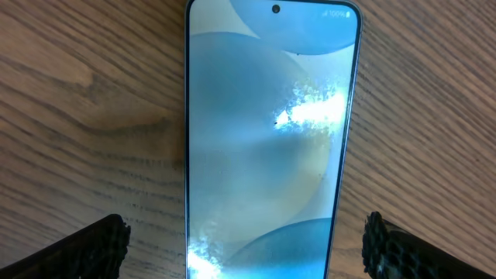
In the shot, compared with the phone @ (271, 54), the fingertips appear lower.
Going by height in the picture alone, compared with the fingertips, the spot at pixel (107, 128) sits higher.
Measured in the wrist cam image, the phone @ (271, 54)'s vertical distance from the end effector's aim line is 5.7 cm up.
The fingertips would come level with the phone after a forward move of 4.6 cm.
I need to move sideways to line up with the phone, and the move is 1.1 cm to the right.
